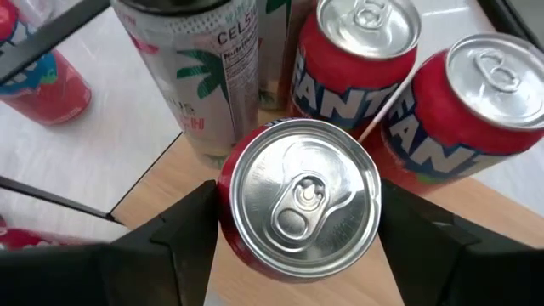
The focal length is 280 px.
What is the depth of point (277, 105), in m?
0.246
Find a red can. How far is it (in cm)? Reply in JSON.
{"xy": [297, 197], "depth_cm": 10.0}
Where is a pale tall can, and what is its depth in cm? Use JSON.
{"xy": [200, 68], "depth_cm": 11.4}
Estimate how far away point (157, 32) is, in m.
0.098
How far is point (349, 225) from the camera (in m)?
0.100
